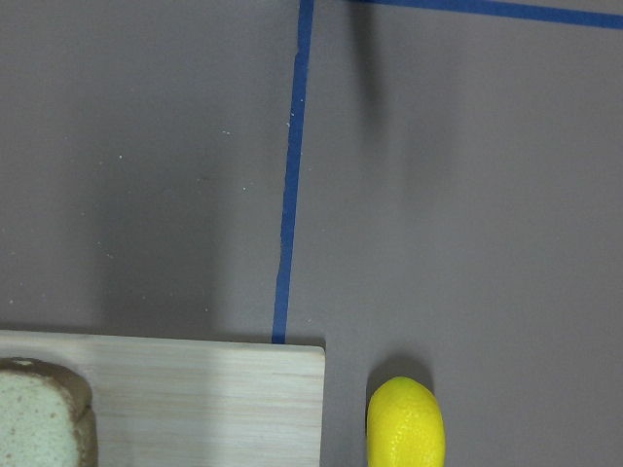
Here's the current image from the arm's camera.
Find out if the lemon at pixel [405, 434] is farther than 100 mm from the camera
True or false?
true
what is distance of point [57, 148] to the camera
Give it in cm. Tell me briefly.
Point [57, 148] is at a depth of 32.2 cm.
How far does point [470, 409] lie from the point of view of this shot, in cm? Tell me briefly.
Along the camera's viewing axis, point [470, 409] is 34.2 cm out.
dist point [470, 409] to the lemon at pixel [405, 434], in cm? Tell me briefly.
The actual distance between point [470, 409] and the lemon at pixel [405, 434] is close to 7.1 cm.
